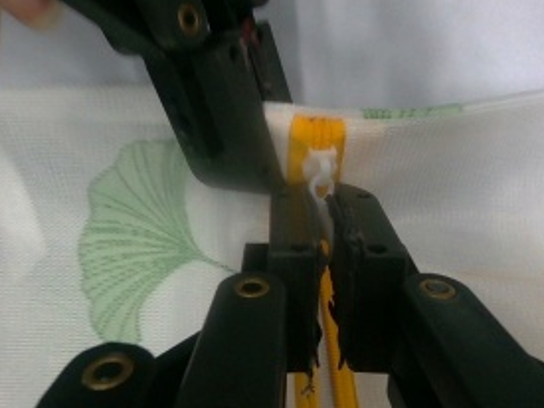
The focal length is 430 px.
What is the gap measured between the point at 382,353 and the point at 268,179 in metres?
0.044

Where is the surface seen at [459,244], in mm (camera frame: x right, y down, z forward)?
(52, 11, 119)

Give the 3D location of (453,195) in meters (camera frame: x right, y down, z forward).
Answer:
(0.052, -0.003, 0.121)

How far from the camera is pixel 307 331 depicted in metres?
0.076

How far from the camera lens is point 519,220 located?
0.131m

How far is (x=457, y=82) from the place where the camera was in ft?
0.467

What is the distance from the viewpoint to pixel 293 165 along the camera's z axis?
10.6 centimetres

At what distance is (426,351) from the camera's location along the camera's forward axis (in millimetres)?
61

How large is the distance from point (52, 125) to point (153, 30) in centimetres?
5.4

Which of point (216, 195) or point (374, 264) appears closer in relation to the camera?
point (374, 264)

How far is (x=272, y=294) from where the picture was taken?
2.72 inches

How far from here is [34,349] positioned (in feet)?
0.383

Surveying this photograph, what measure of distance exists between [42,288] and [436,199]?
11.3 cm

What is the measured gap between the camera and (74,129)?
129 mm

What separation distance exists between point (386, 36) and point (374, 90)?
2.1cm

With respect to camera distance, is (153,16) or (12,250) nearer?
(153,16)
